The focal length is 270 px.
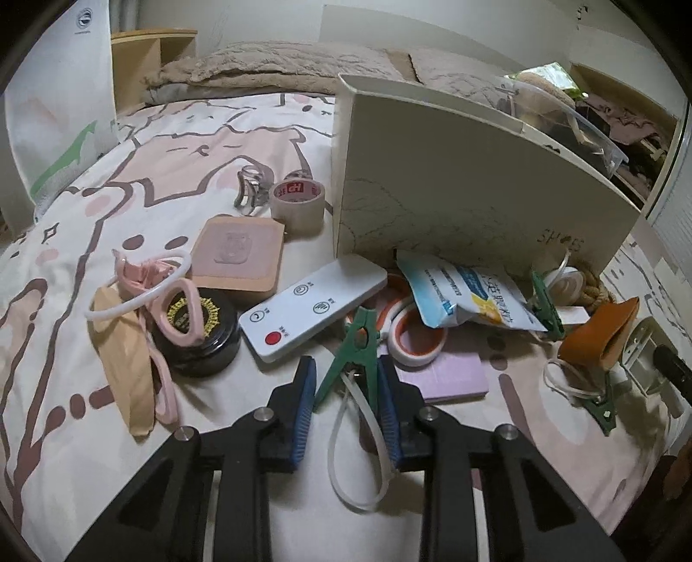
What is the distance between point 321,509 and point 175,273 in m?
0.135

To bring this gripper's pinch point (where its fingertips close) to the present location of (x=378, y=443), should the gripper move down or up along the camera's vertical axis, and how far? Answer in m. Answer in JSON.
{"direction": "down", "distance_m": 0.030}

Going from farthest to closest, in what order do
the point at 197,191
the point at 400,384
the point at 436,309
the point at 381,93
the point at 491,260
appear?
the point at 381,93, the point at 197,191, the point at 491,260, the point at 436,309, the point at 400,384

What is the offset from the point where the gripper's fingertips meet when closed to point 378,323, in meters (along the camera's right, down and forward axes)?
(0.019, -0.020, 0.012)

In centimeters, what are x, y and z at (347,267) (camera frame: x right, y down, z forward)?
(0.2, -1.7, 16.0)

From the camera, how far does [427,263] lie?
0.160m

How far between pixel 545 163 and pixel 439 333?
0.420 ft

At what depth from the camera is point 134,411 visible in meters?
0.084

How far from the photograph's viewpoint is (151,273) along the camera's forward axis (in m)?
0.122

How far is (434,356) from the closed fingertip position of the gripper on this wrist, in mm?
49

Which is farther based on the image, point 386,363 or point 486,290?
point 486,290

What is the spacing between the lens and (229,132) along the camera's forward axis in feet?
1.152

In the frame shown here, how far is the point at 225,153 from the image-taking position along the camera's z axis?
0.969 ft

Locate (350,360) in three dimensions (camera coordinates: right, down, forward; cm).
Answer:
(0.3, 2.9, 11.7)

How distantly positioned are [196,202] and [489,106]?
97.3cm

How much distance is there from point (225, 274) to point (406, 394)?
0.121 metres

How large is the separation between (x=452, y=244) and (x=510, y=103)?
608mm

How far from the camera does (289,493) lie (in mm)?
87

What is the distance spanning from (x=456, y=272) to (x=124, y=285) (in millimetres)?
197

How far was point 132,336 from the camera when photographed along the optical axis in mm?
99

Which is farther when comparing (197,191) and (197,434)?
(197,191)

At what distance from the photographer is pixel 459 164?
0.121 metres

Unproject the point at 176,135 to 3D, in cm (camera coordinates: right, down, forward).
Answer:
(-28.8, -27.8, 33.0)

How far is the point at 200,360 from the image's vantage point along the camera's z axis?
10.9 centimetres

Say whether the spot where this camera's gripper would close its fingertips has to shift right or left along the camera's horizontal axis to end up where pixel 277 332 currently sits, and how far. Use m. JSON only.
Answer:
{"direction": "left", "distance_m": 0.033}

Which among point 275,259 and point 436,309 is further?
point 275,259

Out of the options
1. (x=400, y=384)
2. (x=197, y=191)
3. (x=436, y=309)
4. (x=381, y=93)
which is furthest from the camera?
(x=381, y=93)
